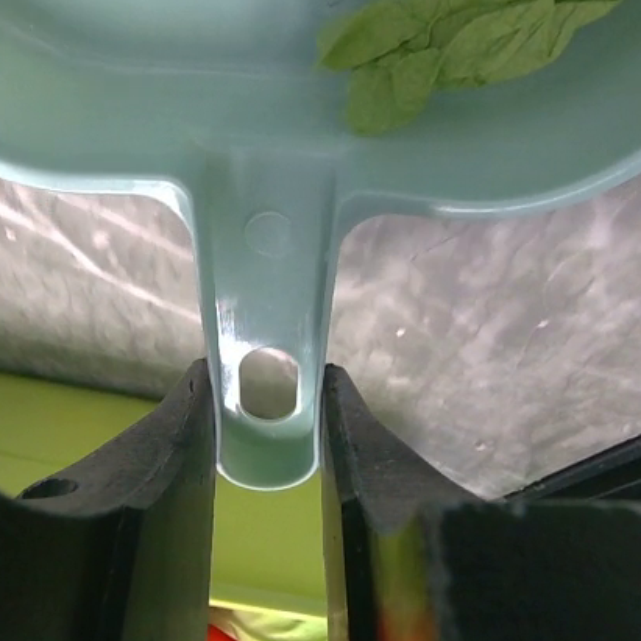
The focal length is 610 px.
Along the image's vertical axis, the handle is displaced from the teal dustpan in this direction: down.
To place the teal dustpan at the handle, the robot would have to move it horizontally to the right in the image.
